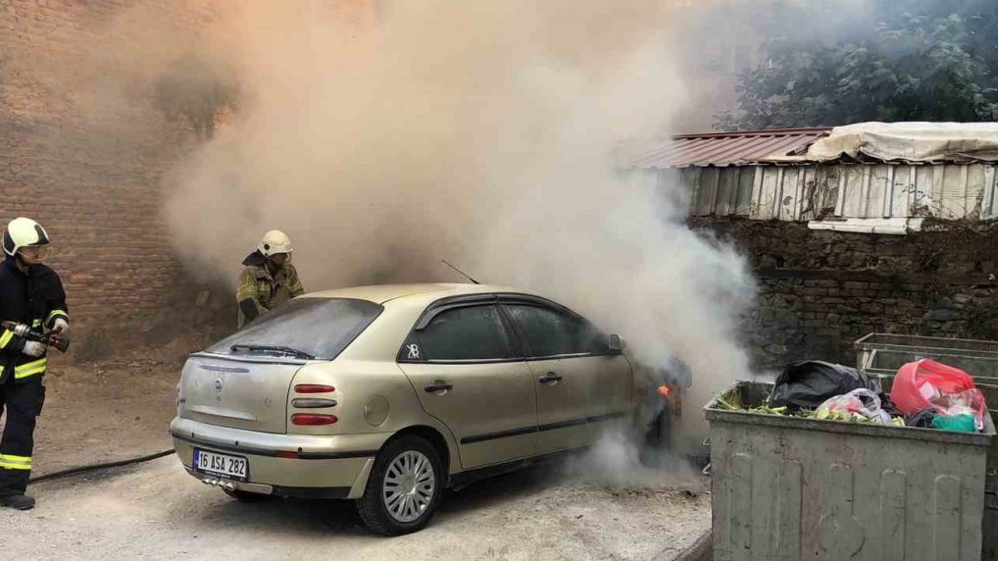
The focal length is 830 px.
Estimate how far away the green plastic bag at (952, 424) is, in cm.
327.3
